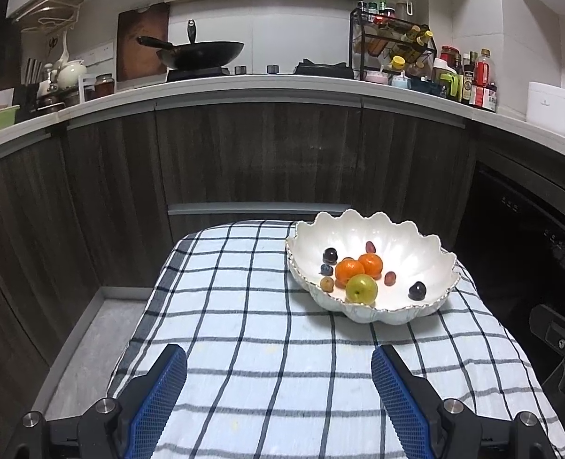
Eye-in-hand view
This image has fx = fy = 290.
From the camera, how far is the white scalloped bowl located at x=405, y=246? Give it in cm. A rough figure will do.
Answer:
About 52 cm from the camera.
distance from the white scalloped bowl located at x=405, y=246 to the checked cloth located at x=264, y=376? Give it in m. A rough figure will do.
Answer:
0.36 m or so.
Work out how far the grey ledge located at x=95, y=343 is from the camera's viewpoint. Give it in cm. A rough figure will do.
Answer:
85 cm.
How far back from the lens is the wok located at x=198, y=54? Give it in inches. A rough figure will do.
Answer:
Roughly 33 in from the viewpoint.
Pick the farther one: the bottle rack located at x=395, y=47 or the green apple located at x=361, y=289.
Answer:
The bottle rack, I'd say.
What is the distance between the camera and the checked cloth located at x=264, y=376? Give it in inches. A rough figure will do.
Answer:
Roughly 12 in from the viewpoint.
